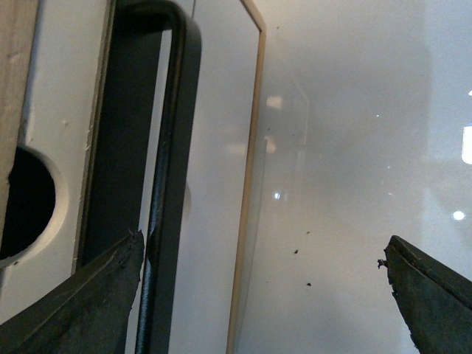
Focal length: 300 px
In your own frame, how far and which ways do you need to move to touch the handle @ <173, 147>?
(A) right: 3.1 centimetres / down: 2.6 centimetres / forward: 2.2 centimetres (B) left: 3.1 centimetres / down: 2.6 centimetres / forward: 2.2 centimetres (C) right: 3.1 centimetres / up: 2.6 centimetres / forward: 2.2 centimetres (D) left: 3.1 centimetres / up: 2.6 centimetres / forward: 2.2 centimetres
(D)
